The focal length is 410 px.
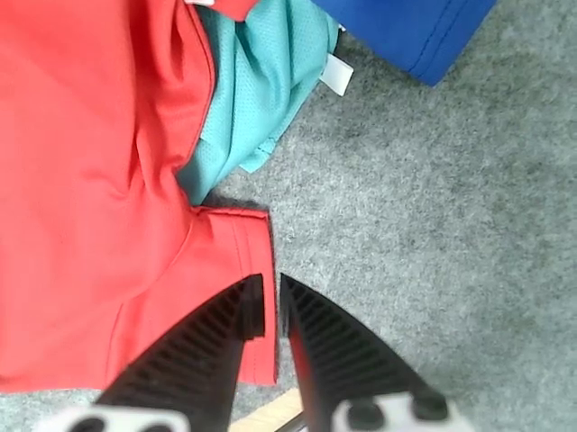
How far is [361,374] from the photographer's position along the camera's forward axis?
9.0 cm

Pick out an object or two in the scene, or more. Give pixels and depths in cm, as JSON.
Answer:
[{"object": "teal shirt", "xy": [262, 90], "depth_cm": 16.2}, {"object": "red shirt", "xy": [91, 217], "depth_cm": 17.7}]

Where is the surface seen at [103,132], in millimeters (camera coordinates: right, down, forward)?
(-67, -31, 148)

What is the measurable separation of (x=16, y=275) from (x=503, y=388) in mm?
267

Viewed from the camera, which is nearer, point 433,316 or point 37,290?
point 37,290

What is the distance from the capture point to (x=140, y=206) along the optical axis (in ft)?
0.557

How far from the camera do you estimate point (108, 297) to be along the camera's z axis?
0.644 feet

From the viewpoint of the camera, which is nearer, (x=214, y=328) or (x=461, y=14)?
(x=214, y=328)

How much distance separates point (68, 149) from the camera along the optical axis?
0.525ft

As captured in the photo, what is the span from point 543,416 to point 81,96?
0.983 feet

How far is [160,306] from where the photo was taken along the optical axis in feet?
0.706

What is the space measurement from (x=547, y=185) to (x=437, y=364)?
112 millimetres

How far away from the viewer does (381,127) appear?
18.8cm

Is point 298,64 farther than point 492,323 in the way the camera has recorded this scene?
No

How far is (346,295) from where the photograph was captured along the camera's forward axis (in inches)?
8.59

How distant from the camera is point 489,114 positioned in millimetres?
187

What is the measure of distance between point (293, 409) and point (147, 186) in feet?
0.546

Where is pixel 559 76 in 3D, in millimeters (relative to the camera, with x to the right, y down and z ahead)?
(121, -63, 181)
